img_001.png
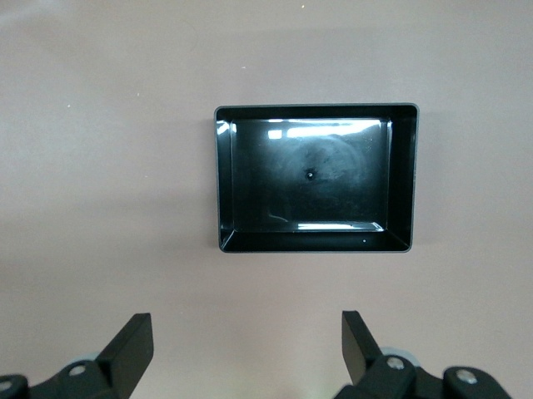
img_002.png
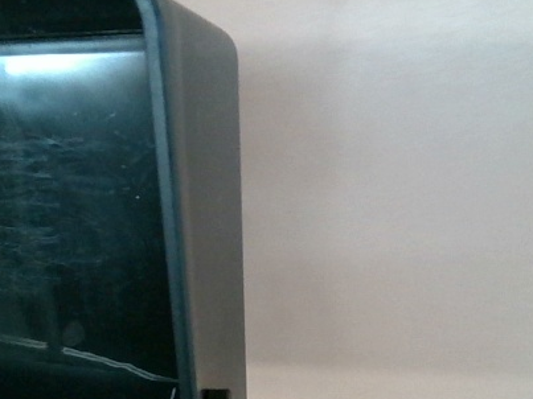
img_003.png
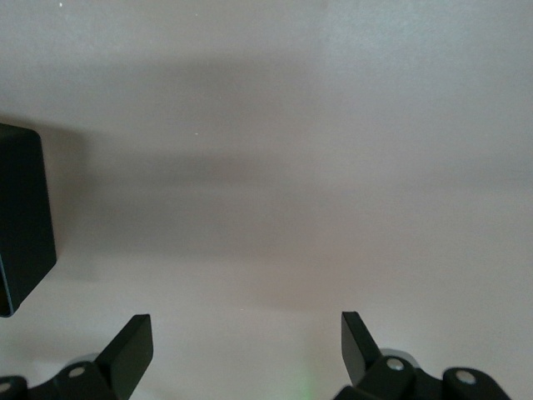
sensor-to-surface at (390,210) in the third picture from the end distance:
24.2 in
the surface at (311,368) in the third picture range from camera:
22.3 in
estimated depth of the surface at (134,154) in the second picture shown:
8.9 in
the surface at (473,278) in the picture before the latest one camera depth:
16.7 in
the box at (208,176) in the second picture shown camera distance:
5.3 in
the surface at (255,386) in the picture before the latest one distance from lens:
18.4 in
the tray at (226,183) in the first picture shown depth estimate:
23.8 in
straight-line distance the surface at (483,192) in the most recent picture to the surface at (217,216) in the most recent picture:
13.7 in
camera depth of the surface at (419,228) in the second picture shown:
16.4 in
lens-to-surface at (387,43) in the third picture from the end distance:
22.6 in
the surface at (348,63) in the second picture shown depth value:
15.2 in
